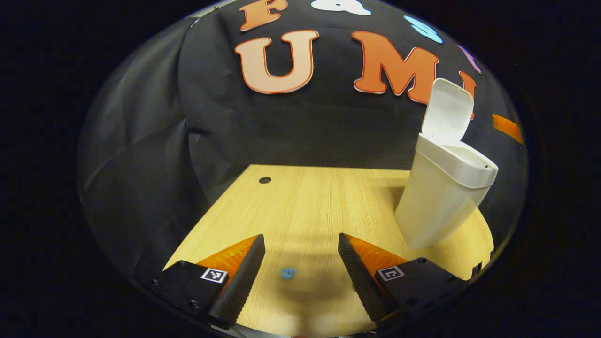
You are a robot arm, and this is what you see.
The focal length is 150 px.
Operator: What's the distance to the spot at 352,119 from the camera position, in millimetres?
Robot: 471
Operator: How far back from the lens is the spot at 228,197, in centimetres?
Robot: 46.3
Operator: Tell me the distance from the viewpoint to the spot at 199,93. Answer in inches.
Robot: 16.6
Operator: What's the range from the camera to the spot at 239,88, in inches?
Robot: 17.5
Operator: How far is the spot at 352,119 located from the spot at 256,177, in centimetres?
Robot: 43.5
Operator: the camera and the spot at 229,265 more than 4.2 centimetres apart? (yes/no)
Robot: Yes.
